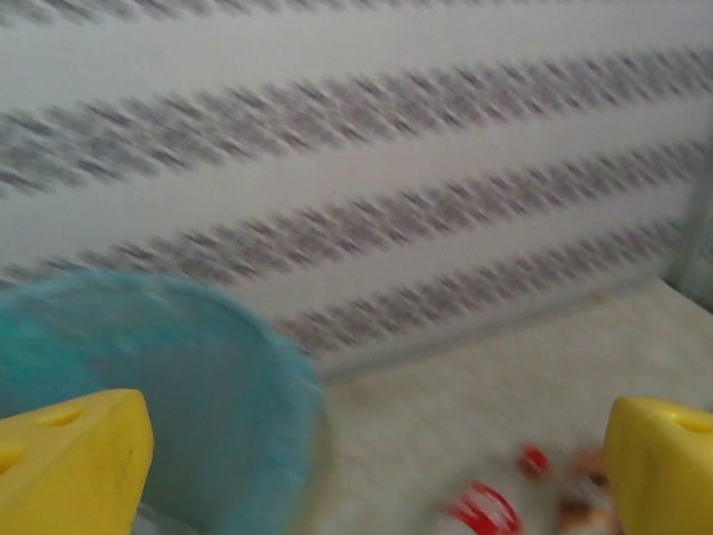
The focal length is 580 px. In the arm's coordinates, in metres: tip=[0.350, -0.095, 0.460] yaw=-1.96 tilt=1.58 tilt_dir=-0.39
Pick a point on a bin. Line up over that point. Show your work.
Bin: pixel (194, 369)
Where the gripper would land: below the image
Gap right in the image ≈ -0.120 m
Gap up in the image ≈ 0.249 m
Image right, in the arm's axes = (cos(yaw), sin(yaw)) = (cos(-1.96), sin(-1.96)) = (-0.379, -0.925)
Image up, in the arm's axes = (-sin(yaw), cos(yaw)) = (0.925, -0.379)
Move = gap right × image right + gap up × image up = -0.120 × (-0.379, -0.925) + 0.249 × (0.925, -0.379) = (0.276, 0.017) m
Goal = tip + move = (0.350, -0.095) + (0.276, 0.017) = (0.626, -0.078) m
Length of the move = √(0.276² + 0.017²) = 0.277 m
Already lined up (within 0.02 m)? 0.277 ≥ 0.02, so no
